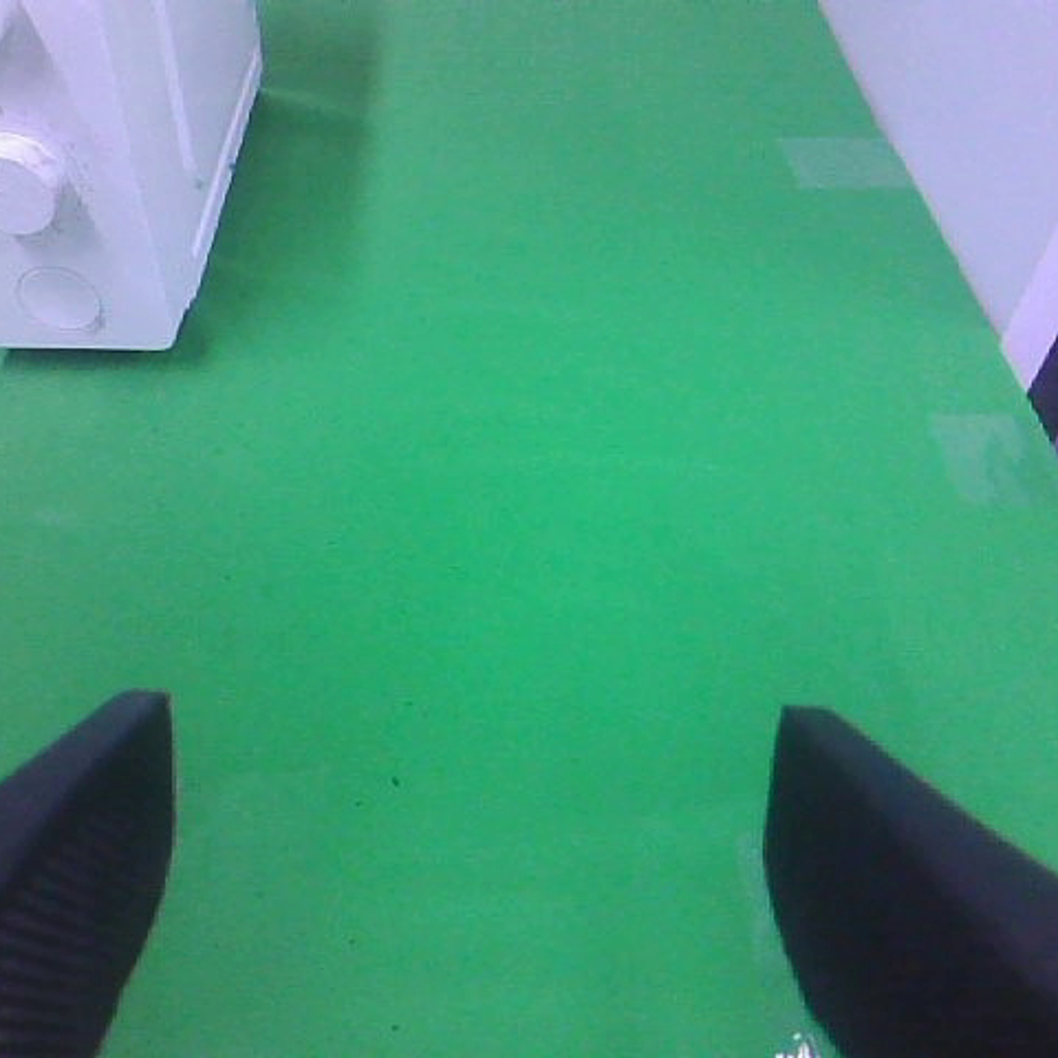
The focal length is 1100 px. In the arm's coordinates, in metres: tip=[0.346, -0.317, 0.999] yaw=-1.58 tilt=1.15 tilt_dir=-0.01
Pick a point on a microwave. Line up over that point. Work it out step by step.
Microwave: at (14, 159)
Going straight down, the gripper lands: below the image
Gap right in the image ≈ -0.173 m
Gap up in the image ≈ 0.329 m
Image right, in the arm's axes = (cos(yaw), sin(yaw)) = (cos(-1.58), sin(-1.58)) = (-0.009, -1.000)
Image up, in the arm's axes = (-sin(yaw), cos(yaw)) = (1.000, -0.009)
Move = gap right × image right + gap up × image up = -0.173 × (-0.009, -1.000) + 0.329 × (1.000, -0.009) = (0.331, 0.170) m
New position = tip + move = (0.346, -0.317) + (0.331, 0.170) = (0.677, -0.147) m
Distance to move = √(0.331² + 0.170²) = 0.372 m
Lined up to begin with (within 0.02 m)? 0.372 ≥ 0.02, so no
